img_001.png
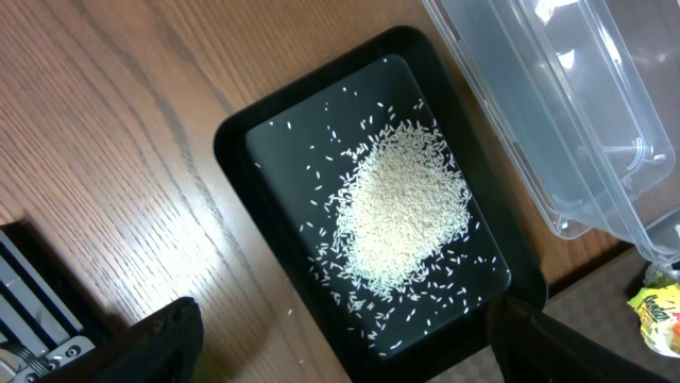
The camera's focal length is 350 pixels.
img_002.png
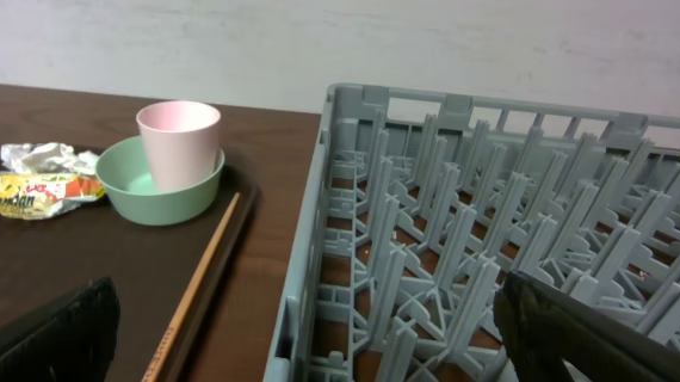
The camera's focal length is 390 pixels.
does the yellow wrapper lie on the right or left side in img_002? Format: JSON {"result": "left"}
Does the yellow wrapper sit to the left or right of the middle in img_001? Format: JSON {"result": "right"}
